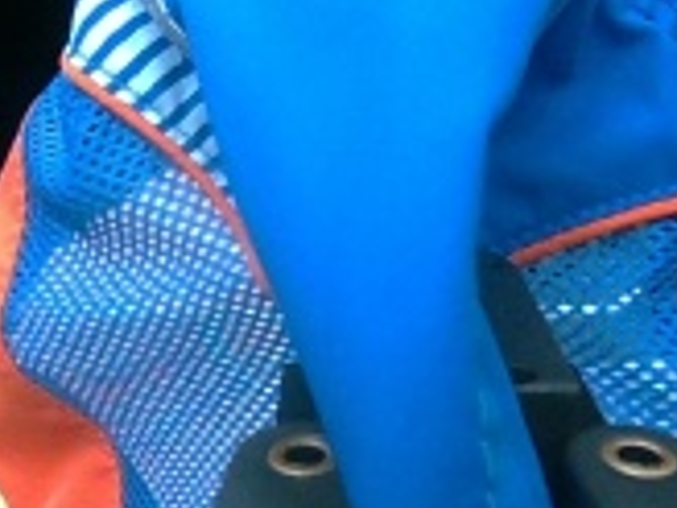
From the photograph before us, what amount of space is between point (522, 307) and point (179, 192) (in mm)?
48

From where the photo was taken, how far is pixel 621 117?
12.1 centimetres

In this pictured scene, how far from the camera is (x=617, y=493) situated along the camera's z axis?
68 mm

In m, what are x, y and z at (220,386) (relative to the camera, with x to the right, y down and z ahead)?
(-0.015, 0.017, 0.117)

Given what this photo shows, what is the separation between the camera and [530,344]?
8.9cm

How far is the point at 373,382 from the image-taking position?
6.7 cm

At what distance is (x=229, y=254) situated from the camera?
0.381ft

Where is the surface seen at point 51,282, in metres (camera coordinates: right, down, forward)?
(-0.040, 0.004, 0.124)

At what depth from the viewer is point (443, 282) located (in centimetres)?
6.9

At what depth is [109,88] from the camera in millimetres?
120

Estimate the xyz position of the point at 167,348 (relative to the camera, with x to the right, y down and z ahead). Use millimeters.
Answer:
(-22, 13, 118)

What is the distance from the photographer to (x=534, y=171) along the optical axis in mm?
120

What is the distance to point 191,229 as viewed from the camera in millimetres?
117
